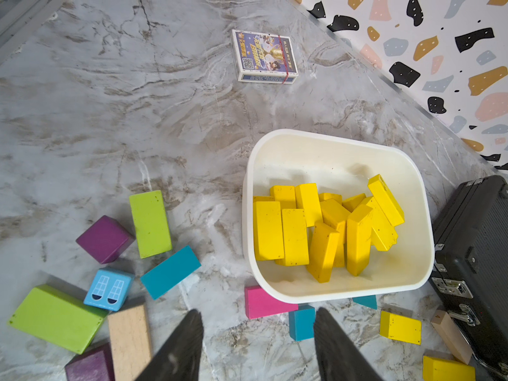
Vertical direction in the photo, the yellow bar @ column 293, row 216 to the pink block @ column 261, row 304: down.
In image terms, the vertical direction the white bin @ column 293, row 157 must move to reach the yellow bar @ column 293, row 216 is down.
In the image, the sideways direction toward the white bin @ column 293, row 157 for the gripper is right.
